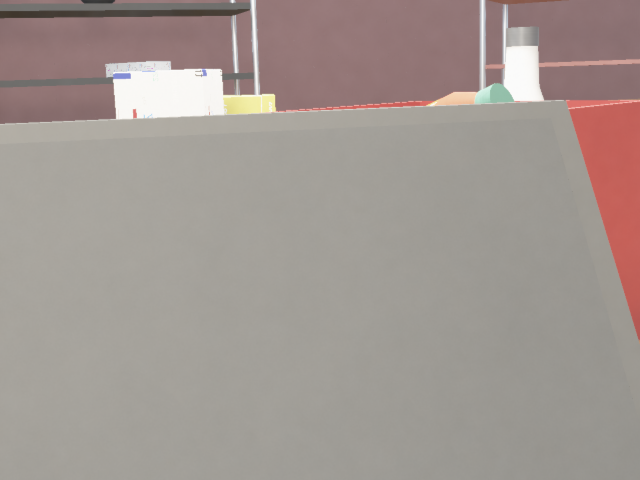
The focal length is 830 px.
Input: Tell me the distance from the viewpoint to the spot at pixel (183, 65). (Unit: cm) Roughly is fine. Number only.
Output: 393
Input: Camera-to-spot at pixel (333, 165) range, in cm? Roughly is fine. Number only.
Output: 30
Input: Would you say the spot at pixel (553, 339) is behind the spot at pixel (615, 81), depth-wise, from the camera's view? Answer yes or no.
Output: No
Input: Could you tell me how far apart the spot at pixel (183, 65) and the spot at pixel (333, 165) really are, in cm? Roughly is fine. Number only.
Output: 377
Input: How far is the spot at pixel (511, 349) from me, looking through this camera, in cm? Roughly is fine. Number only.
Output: 29
